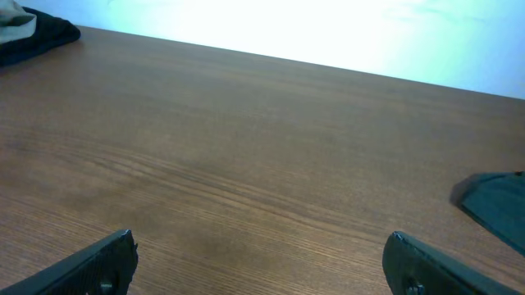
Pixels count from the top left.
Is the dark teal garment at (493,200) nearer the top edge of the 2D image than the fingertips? yes
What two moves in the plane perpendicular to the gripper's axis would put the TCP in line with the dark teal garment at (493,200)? right by 254 mm and down by 102 mm
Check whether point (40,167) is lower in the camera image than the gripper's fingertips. no
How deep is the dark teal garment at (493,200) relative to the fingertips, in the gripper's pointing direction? 168 mm
